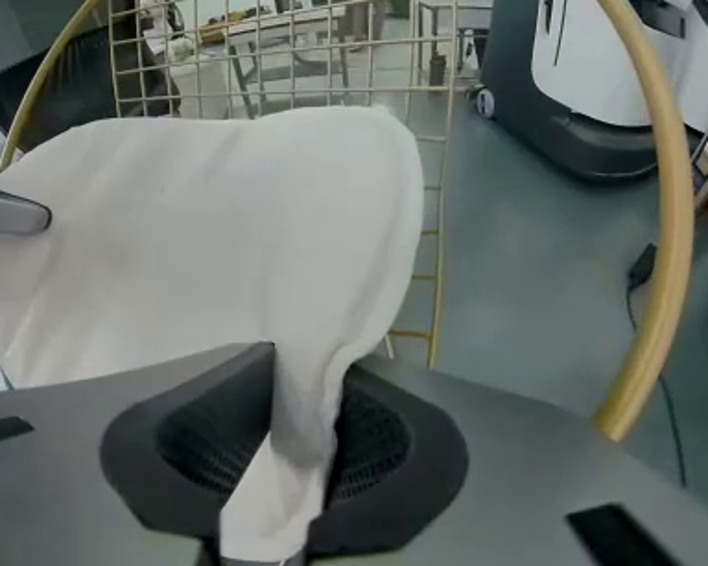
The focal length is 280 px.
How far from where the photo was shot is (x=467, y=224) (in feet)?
2.567

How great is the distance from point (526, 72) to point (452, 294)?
89.4cm

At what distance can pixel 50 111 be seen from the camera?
262 millimetres

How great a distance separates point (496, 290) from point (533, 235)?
0.763 feet

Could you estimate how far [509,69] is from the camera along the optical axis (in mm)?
870

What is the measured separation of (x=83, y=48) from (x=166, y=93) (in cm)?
23.6

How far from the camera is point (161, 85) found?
1.558 feet

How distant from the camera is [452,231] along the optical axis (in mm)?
773

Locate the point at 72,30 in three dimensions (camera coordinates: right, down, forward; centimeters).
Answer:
(-32.4, -28.2, 13.1)

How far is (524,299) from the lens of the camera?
0.644 meters

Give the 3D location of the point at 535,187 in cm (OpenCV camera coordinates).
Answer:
(61.7, -28.2, 84.8)

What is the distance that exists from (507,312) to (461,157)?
24.26 inches

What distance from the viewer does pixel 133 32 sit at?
1.203ft

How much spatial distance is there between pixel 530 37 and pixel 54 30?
1392 millimetres

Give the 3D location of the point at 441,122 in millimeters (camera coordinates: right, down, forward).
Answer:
(424, -692, 1124)

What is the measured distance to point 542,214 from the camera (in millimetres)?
783

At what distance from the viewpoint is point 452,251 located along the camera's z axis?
0.735m

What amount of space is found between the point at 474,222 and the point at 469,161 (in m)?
0.314
